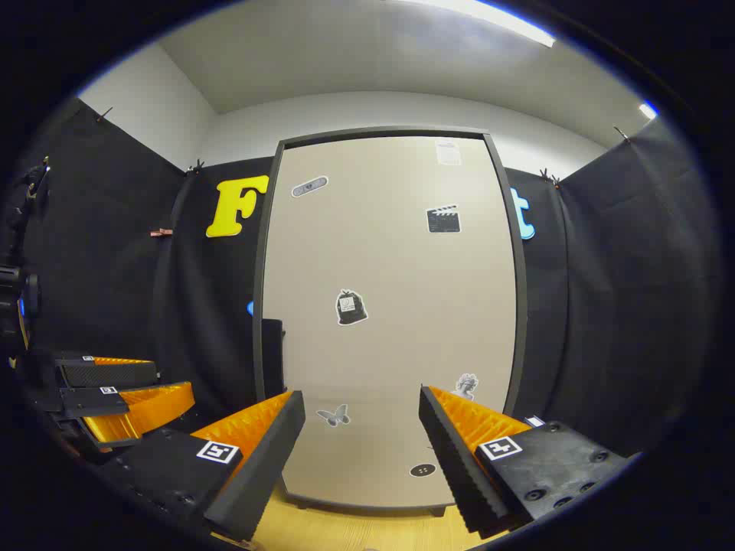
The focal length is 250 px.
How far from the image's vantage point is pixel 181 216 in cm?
96.6

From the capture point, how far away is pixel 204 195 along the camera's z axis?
99.9 centimetres

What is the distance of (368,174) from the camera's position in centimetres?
36.1

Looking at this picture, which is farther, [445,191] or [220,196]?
[220,196]

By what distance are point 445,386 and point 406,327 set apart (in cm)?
10.4

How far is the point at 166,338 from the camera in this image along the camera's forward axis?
0.780 m

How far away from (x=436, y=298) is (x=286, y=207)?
0.927 ft

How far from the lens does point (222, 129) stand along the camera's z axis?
52.28 inches

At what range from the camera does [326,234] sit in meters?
0.351

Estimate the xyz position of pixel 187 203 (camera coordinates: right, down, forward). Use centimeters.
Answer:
(-94.1, -44.0, 98.8)

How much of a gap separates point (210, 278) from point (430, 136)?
977 mm

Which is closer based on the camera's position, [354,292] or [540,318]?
[354,292]

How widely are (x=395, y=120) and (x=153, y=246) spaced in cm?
164.0

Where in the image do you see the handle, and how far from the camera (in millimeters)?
[272, 356], 317 millimeters

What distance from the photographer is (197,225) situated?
950 mm

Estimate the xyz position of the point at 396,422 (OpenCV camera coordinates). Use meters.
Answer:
(0.043, 0.227, 0.278)

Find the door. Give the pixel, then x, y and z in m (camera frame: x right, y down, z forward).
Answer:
(386,321), at (0.025, 0.068, 0.311)

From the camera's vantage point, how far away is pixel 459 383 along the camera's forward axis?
27.2cm
